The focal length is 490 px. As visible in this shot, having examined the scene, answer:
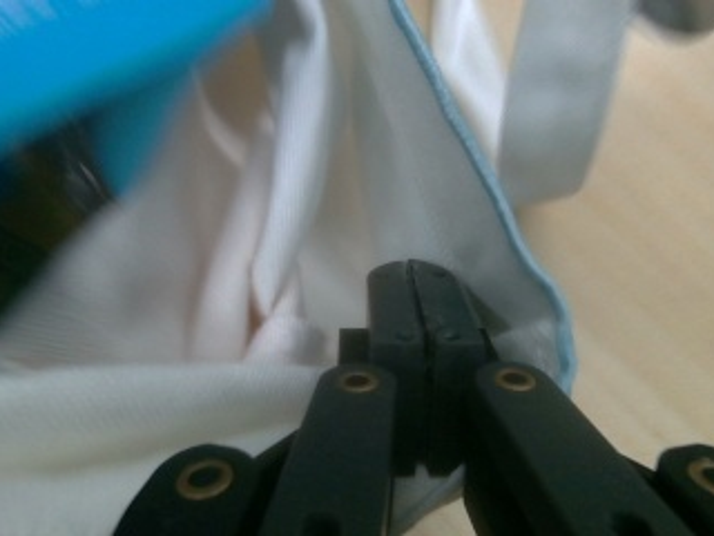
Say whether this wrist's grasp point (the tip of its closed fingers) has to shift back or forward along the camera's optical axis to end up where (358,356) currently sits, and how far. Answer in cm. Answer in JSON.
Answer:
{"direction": "back", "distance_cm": 3.1}

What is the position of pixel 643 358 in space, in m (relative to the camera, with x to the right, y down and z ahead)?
(0.089, 0.028, 0.150)

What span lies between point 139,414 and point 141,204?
0.056 meters

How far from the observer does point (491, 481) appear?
0.211ft

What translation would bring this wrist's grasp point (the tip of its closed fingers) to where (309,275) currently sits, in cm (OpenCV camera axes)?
(-2.3, -0.4, 2.2)

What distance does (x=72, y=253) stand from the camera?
13.0 cm

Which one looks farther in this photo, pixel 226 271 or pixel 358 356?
pixel 226 271

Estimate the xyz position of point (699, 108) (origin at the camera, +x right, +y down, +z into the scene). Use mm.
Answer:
(121, -56, 169)

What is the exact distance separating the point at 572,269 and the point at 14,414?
0.155m

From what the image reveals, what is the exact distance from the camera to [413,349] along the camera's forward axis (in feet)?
0.246

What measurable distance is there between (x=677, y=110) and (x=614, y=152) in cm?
3.0

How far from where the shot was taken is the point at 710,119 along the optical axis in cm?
16.9

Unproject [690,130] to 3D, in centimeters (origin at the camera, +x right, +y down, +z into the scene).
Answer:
(11.7, -4.8, 16.7)

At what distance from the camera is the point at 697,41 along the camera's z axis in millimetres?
175

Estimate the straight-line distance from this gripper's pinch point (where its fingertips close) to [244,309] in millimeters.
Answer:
41

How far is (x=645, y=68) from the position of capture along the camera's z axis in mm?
171

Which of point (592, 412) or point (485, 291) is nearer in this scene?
point (485, 291)

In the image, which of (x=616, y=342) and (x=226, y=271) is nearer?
(x=226, y=271)

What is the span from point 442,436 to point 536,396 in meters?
0.018

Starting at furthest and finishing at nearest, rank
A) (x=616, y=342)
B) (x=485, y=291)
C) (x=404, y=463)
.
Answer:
(x=616, y=342), (x=485, y=291), (x=404, y=463)

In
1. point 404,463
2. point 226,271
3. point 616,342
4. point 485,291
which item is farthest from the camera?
point 616,342

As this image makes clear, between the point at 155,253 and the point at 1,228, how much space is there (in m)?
0.043

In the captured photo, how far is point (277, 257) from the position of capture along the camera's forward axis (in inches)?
4.85

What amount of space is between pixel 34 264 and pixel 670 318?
0.189 metres

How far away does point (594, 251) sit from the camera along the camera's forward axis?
156 mm

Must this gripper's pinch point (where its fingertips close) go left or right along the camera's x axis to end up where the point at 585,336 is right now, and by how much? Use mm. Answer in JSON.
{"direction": "right", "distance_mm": 62}

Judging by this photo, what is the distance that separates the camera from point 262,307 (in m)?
0.122
